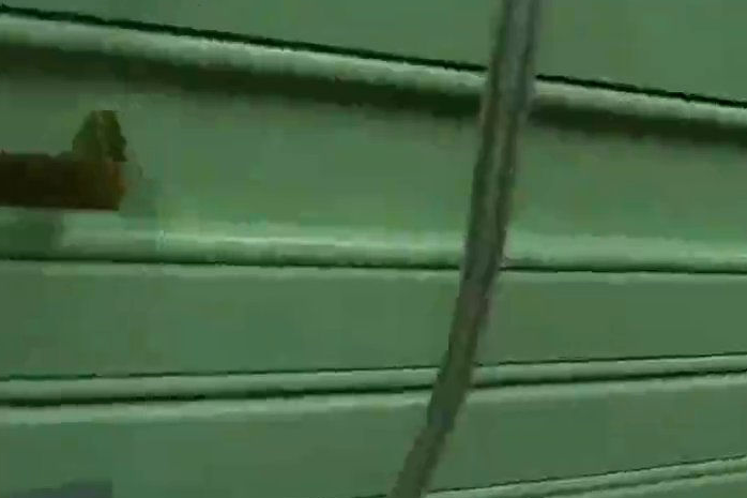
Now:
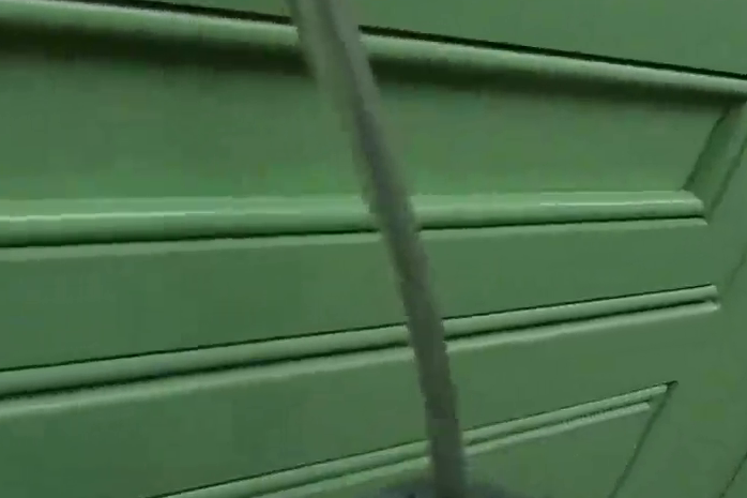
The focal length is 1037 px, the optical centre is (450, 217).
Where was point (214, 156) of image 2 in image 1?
[447, 195]
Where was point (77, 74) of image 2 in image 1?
[330, 117]
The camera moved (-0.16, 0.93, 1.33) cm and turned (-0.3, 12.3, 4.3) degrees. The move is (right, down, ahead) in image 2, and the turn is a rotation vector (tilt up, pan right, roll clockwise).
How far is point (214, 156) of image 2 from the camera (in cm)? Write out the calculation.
Same point in image 1: (447, 195)
Lens distortion: small
Corrected for the turn = (447, 195) rotated by (0.3, -12.3, -4.3) degrees = (219, 198)
Parallax in y = 198 − 156 = 42 px
Pixels from centre = 198 − 217 = -19 px
Depth = (focal length × move down − pixels from centre × move ahead) ÷ parallax = (1037 × 0.93 − (-19) × 1.33) ÷ 42 = (964.41 − (-25.27)) ÷ 42 = 989.68 ÷ 42 = 23.6 cm
